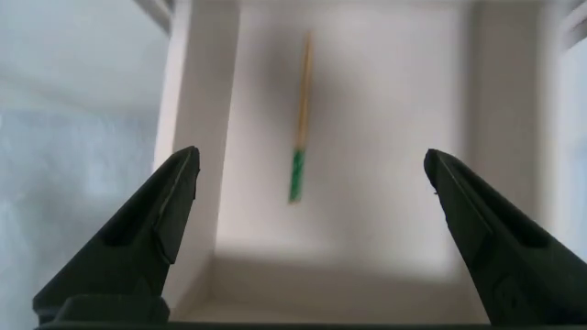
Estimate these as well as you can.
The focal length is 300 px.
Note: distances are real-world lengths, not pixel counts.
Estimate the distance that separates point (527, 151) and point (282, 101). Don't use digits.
twenty-nine centimetres
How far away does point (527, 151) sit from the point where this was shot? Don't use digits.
twenty-seven centimetres
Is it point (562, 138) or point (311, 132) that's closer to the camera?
point (562, 138)
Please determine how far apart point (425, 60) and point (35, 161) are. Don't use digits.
one hundred seven centimetres
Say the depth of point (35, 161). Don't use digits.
eighty-nine centimetres
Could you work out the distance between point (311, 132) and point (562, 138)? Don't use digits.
twenty-seven centimetres
